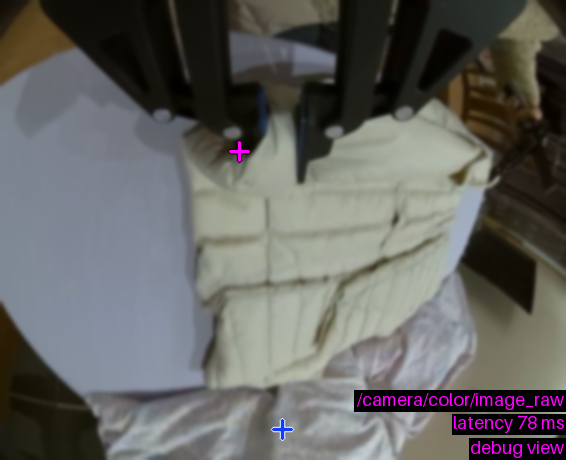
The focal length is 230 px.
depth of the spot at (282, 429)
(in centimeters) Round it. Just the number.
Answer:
29
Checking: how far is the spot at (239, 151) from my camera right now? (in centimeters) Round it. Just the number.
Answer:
10
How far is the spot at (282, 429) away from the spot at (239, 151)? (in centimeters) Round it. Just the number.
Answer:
43
